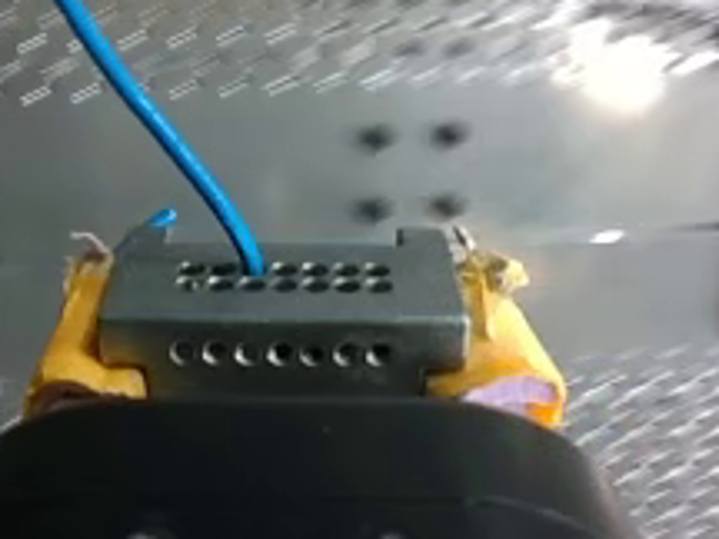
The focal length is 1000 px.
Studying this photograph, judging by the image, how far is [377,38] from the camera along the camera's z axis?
0.427 meters

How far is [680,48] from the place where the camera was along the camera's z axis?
0.440m

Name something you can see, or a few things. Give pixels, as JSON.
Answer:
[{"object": "grey connector", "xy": [284, 311]}, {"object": "blue cable", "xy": [111, 58]}]

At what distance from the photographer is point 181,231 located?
440 mm

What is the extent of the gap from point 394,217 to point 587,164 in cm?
8.8

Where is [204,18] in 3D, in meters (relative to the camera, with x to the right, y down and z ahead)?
(-0.065, -0.106, 0.419)

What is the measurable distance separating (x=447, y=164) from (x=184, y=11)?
0.131m

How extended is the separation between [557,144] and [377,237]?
8.8 centimetres

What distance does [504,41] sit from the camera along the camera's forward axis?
0.432 metres

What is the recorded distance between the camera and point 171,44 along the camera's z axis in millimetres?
421

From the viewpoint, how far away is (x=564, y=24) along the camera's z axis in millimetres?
432

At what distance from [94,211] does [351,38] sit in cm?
13.5

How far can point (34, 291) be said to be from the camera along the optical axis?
0.442m

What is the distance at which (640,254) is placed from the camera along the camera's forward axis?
0.463 meters

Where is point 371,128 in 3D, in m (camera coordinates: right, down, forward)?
(0.005, -0.062, 0.437)
